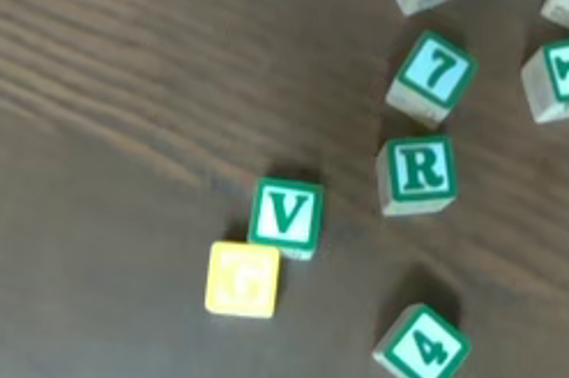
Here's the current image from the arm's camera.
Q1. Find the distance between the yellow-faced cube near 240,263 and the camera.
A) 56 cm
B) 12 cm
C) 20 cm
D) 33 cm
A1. D)

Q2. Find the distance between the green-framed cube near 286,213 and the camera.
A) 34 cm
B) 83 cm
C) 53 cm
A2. A)

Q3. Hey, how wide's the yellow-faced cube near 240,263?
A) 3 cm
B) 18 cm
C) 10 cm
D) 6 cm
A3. A)

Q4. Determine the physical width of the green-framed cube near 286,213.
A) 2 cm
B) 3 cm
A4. B)

